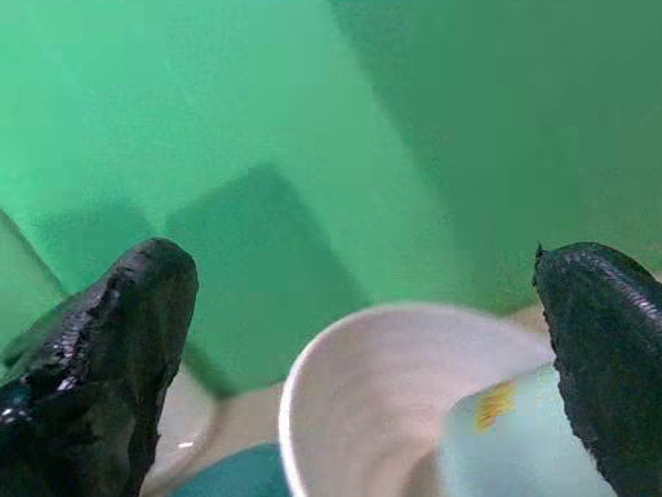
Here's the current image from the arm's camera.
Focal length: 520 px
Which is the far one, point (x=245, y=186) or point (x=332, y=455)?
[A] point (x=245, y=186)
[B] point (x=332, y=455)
[A] point (x=245, y=186)
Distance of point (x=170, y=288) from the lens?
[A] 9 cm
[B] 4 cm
[A] 9 cm
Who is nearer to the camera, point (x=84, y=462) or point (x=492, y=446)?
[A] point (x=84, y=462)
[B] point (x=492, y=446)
[A] point (x=84, y=462)
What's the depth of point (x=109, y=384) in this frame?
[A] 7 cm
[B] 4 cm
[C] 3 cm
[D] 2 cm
[A] 7 cm
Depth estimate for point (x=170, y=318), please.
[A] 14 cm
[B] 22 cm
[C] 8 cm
[C] 8 cm
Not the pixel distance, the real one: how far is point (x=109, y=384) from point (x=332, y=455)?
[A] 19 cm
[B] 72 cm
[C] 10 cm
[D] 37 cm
[A] 19 cm
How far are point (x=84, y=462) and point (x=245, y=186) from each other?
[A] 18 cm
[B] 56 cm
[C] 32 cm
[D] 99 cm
[C] 32 cm
